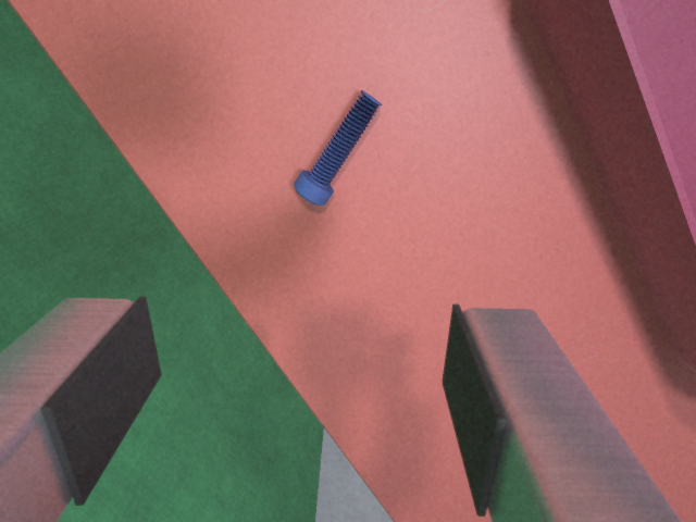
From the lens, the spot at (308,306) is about 0.256 metres away.
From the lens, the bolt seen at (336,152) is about 0.205 metres away.
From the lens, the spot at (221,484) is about 0.430 metres away.
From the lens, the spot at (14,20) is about 0.453 metres away.
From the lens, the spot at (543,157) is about 0.218 metres away.
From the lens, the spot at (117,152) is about 0.515 metres away.
